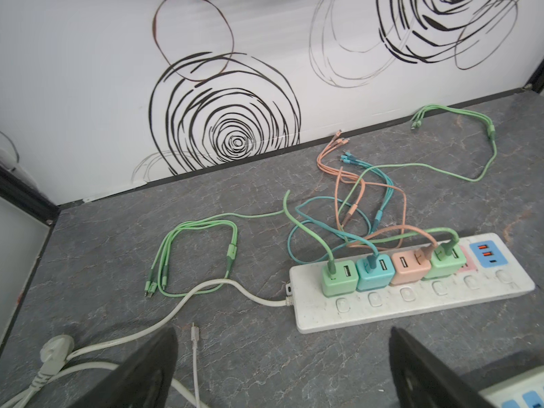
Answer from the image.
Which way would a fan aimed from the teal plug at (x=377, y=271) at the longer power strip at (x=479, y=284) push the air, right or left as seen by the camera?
right

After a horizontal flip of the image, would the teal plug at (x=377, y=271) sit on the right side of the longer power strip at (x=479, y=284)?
yes

